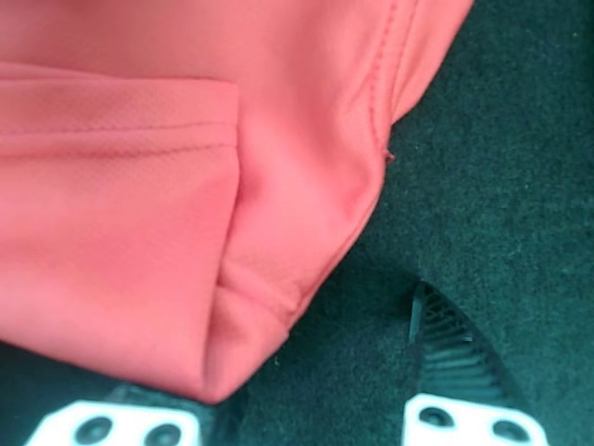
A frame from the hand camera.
What's the camera's distance to the spot at 426,21?
(A) 11.0 centimeters
(B) 22.1 centimeters

(A) 11.0 centimeters

Using depth, how far is the spot at 19,302 from the spot at 426,21?
(A) 12.5 centimeters
(B) 7.8 centimeters

(A) 12.5 centimeters

Along the viewing direction, how far away is the spot at 4,41?
(A) 7.9 centimeters
(B) 11.5 centimeters
(C) 5.4 centimeters
(D) 3.7 centimeters

(B) 11.5 centimeters

